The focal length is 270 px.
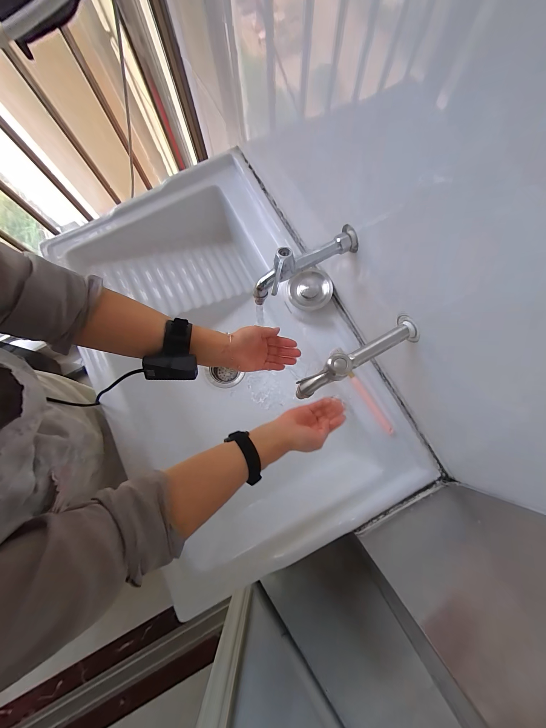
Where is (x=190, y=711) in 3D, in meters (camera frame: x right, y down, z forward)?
(-0.385, 1.631, 1.264)

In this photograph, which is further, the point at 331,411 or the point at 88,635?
the point at 88,635

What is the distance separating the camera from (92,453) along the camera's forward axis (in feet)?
1.52

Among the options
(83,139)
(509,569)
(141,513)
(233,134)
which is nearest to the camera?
(141,513)

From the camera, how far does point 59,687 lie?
3.728ft

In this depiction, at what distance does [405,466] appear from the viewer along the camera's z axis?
1.587ft

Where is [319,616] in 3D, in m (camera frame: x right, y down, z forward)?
(0.112, 0.606, 0.648)

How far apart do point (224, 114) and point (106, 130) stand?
36.0 centimetres

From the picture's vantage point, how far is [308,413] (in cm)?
48.7

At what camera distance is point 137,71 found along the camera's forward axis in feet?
2.27

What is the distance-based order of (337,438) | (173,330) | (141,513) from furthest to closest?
1. (337,438)
2. (173,330)
3. (141,513)

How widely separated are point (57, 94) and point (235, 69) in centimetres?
46.4

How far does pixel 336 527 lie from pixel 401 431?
205 millimetres

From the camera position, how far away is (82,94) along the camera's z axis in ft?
2.21

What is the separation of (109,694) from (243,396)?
1.51 m

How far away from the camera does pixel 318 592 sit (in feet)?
2.36

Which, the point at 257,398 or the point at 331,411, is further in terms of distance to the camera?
the point at 257,398

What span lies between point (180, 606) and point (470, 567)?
48.7 cm

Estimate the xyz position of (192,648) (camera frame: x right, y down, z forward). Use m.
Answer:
(-0.343, 1.206, 1.144)

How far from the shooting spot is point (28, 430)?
27.5 centimetres

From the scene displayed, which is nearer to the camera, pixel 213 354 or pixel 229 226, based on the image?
pixel 213 354

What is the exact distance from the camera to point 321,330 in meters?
0.55

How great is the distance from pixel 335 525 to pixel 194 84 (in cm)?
120.6
